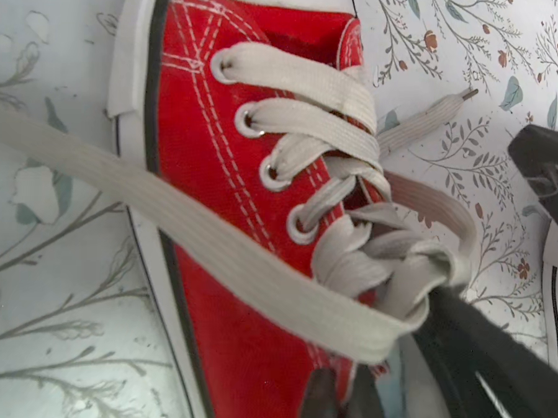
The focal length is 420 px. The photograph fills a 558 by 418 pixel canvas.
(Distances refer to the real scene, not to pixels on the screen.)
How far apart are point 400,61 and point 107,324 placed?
0.160m

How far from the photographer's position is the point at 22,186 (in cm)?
12.9

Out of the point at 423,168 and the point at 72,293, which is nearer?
the point at 72,293

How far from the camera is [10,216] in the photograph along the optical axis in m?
0.129

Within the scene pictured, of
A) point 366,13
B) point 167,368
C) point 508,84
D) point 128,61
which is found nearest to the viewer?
point 128,61

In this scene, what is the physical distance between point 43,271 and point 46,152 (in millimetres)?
32

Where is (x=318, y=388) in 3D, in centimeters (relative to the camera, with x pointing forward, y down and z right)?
(8.4, 3.1, 0.8)

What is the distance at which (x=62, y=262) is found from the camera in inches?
5.29

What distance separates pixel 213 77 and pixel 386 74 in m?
0.103

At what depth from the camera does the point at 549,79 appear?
26.8 cm

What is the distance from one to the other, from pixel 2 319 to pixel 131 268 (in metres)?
0.032

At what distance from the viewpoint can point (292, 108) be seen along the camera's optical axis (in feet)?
0.415

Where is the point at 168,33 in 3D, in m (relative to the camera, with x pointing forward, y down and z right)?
(0.121, -0.048, -0.031)

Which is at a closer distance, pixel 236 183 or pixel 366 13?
pixel 236 183

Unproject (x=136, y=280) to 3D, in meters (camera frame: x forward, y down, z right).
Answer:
(0.144, 0.019, -0.043)

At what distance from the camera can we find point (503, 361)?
83 mm

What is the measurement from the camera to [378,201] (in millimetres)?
123

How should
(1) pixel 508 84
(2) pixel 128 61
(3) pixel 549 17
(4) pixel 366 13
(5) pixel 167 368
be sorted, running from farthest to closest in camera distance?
(3) pixel 549 17 → (1) pixel 508 84 → (4) pixel 366 13 → (5) pixel 167 368 → (2) pixel 128 61

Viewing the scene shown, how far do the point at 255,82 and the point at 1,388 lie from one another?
0.332 ft

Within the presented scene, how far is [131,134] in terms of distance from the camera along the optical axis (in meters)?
0.119

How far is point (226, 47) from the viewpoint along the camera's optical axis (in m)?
0.124

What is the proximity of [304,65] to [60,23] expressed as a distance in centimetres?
7.3

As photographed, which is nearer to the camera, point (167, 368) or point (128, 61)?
point (128, 61)
